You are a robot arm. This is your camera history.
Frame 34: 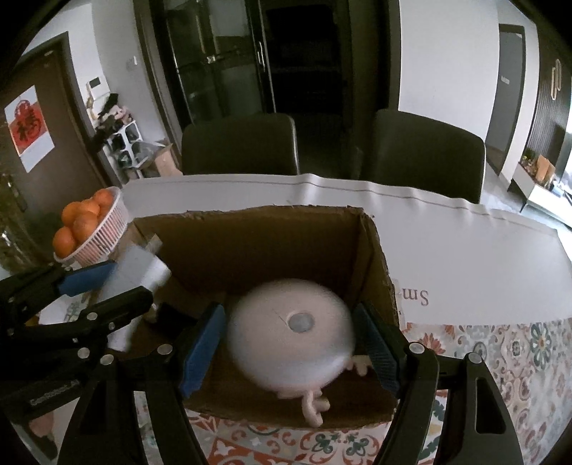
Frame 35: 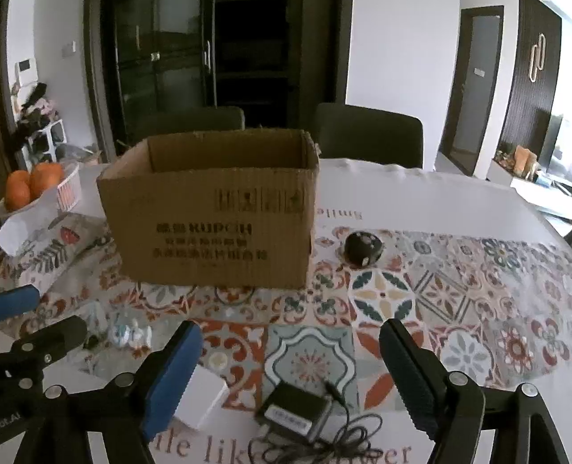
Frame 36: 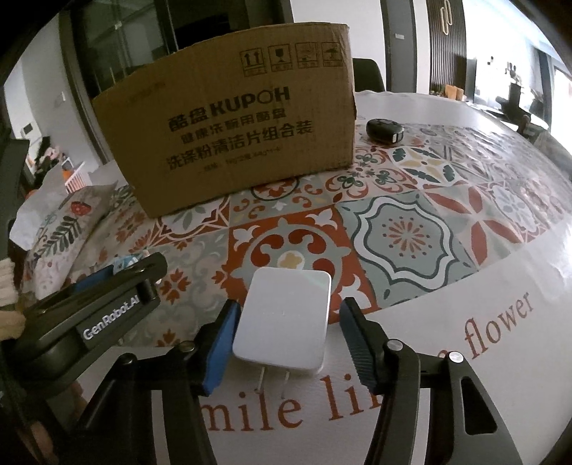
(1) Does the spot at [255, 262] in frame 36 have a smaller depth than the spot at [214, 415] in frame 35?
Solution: yes
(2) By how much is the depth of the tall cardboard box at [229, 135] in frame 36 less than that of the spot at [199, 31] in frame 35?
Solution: 102.5 centimetres
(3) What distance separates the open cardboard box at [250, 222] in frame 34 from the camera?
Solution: 17.9 centimetres
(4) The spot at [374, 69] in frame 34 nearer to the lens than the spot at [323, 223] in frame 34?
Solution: no
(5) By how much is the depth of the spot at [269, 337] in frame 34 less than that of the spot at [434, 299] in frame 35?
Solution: 22.8 centimetres
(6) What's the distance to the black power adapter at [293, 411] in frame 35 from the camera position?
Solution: 18.3 centimetres
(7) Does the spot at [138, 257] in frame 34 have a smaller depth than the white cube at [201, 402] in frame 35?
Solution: yes
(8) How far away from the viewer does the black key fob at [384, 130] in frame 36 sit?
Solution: 24.1 centimetres
